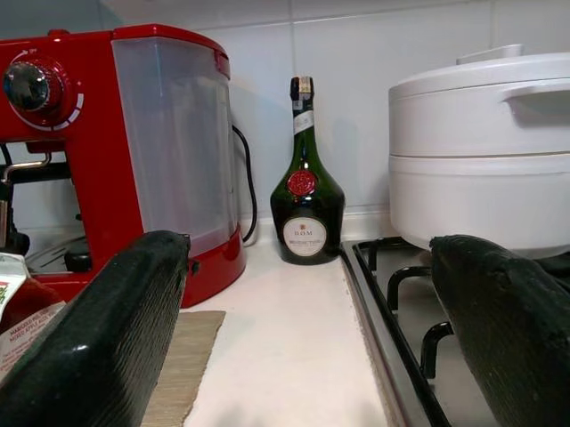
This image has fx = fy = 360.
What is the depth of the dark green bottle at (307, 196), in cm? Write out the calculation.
True span ≈ 24.2 cm
Endpoints: (307, 76), (307, 263)
Apparent span = 263 - 76 = 187 px
Distance from the camera = focal length · true span / apparent span = 360 · 24.2 / 187 = 46.6 cm
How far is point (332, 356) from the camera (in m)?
0.283
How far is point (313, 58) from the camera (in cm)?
53.5
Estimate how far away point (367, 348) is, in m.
0.291
